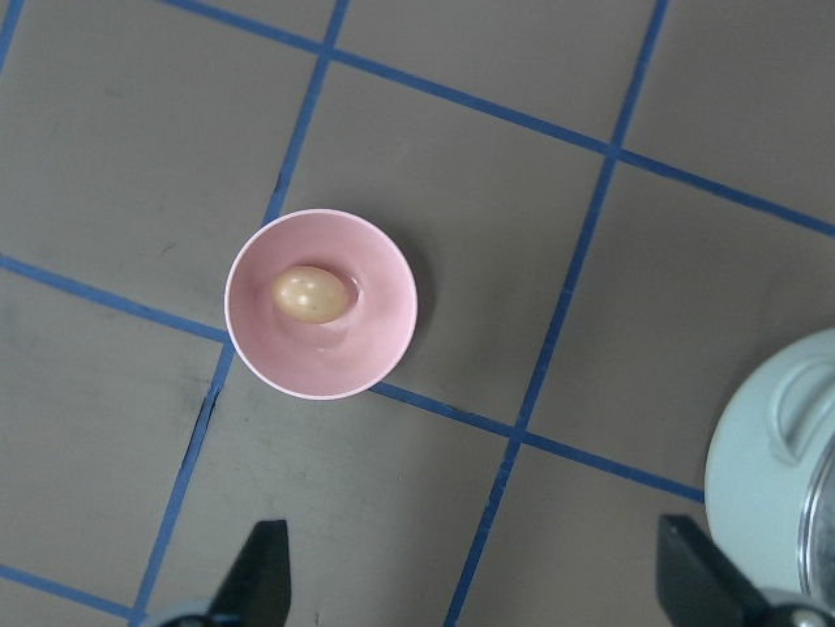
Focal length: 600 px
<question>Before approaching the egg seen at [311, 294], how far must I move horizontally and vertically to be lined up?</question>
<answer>3.9 inches to the left, then 1.6 inches up</answer>
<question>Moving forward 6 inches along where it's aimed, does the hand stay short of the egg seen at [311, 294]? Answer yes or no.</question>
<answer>yes</answer>
